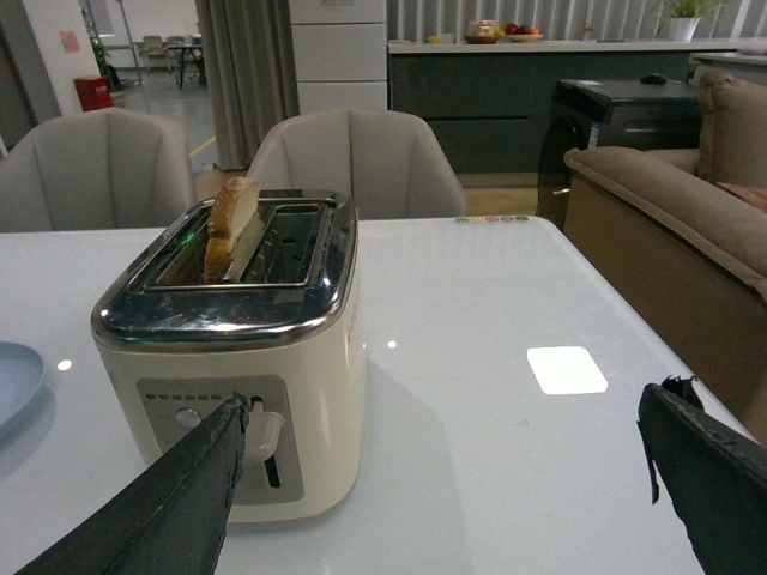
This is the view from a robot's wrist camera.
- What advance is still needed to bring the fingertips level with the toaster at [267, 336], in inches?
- 5.3 inches in the pointing direction.
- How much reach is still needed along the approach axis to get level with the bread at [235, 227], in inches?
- The bread at [235, 227]: 9.6 inches.
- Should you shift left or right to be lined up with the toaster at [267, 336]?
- Easy: left.
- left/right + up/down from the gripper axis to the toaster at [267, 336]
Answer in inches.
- Move the gripper 2.8 inches to the left and 3.1 inches down.
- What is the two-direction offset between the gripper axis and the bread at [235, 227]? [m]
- The alignment correction needed for the bread at [235, 227] in gripper coordinates is 0.116 metres to the left and 0.061 metres down.
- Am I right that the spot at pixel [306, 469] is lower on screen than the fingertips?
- Yes.
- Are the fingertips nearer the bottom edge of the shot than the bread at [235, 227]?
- Yes.
